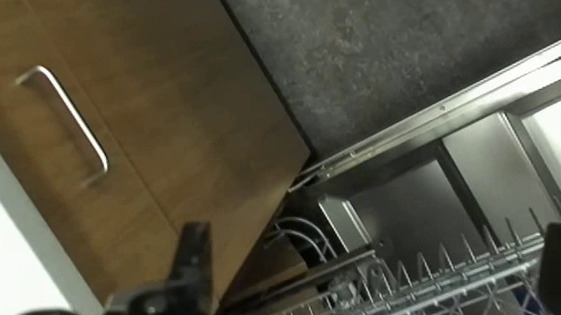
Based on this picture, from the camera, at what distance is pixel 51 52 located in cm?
58.1

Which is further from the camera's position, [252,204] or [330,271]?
[252,204]

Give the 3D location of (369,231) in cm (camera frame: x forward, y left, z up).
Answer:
(108.7, -15.6, -13.1)

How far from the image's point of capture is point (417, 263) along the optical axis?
3.542 feet

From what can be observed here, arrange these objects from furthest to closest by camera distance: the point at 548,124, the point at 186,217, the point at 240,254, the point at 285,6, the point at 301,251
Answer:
the point at 285,6
the point at 301,251
the point at 548,124
the point at 240,254
the point at 186,217

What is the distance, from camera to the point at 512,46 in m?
1.156

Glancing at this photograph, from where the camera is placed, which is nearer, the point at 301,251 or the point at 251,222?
the point at 251,222

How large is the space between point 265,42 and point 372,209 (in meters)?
0.425

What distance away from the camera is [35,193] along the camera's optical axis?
46.7 cm

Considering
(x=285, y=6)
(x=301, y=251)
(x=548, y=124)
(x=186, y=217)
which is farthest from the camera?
(x=285, y=6)

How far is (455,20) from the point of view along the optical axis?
1.168 metres

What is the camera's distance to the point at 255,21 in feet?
4.122

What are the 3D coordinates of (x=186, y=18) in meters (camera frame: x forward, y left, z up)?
(0.969, 0.150, 0.220)

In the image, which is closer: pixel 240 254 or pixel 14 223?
pixel 14 223

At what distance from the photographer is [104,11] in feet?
2.388

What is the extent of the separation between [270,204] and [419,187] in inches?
11.61

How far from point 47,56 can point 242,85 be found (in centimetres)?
50.3

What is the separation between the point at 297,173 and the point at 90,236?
60.9 centimetres

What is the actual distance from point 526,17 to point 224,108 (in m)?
0.598

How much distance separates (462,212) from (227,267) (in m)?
0.505

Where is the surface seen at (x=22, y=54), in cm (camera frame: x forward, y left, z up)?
(54.1, 23.1, 9.2)

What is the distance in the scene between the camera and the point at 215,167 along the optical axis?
0.788m

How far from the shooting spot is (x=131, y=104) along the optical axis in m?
0.672
